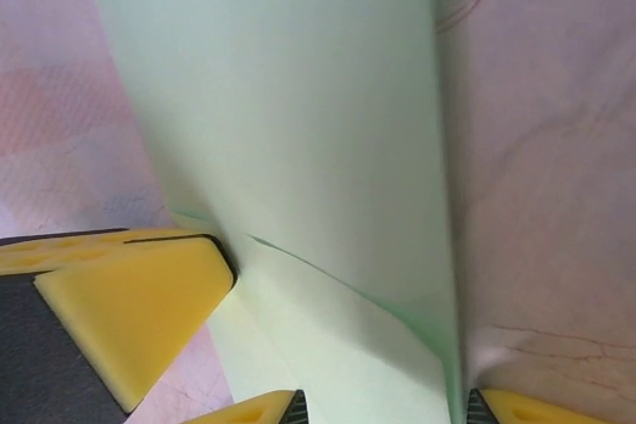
Query: What planar nudge makes the fingers point straight at the paper at (361, 341) in mm? Digits only. Positive means right and up.
Result: -6, +2
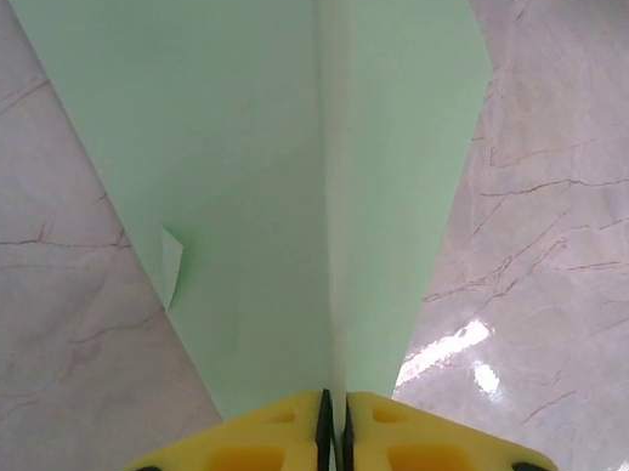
Query: What planar nudge makes the fingers point straight at the paper plane at (230, 125) in mm? Digits only. Use signs: + is right and up.
Result: -23, +48
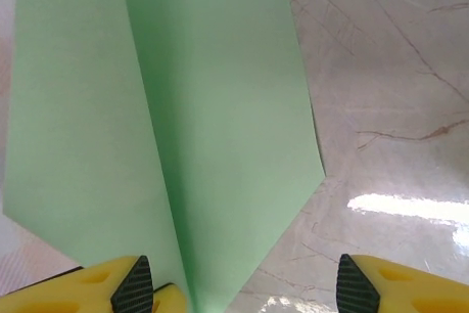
Query: What planar nudge makes the fingers point straight at the paper plane at (213, 82) in mm? Digits only. Use signs: + is right and up.
Result: -11, +19
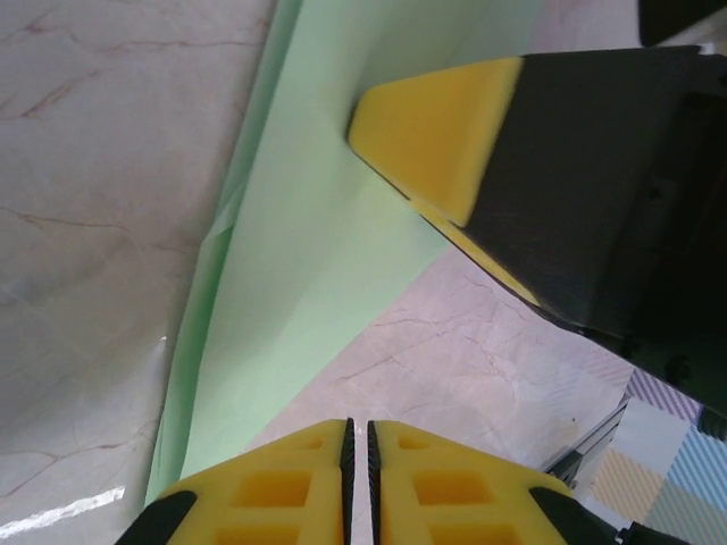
Query: What planar nudge makes the fingers point straight at the folded paper at (307, 261) in mm? Digits only. Use signs: + is right and up.
Result: -14, +23
